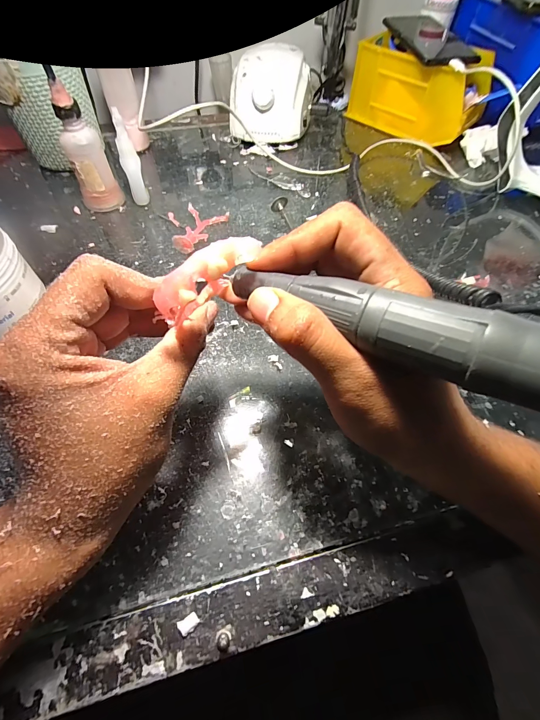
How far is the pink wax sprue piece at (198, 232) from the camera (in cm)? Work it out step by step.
Edge pixels: (167, 215), (229, 215)
Actual size ≈ 6.5 cm
Size in pixels = 229 − 167 = 62 px
Focal length ≈ 320 px
Distance from the camera = focal length × actual size ÷ size in pixels = 320 × 6.5 ÷ 62 = 33.5 cm
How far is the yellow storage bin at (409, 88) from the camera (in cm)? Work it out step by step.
Edge pixels: (356, 56), (484, 111)
Actual size ≈ 19.8 cm
Size in pixels = √((484 − 356)² + (111 − 56)²) = 139 px
Distance from the camera = focal length × actual size ÷ size in pixels = 320 × 19.8 ÷ 139 = 45.6 cm
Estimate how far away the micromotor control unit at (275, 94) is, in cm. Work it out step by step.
Edge pixels: (272, 42), (272, 146)
Actual size ≈ 14.1 cm
Size in pixels = 146 − 42 = 104 px
Distance from the camera = focal length × actual size ÷ size in pixels = 320 × 14.1 ÷ 104 = 43.4 cm
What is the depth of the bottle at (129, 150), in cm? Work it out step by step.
Edge pixels: (110, 107), (146, 205)
Actual size ≈ 11.0 cm
Size in pixels = √((146 − 110)² + (205 − 107)²) = 104 px
Distance from the camera = focal length × actual size ÷ size in pixels = 320 × 11.0 ÷ 104 = 33.8 cm
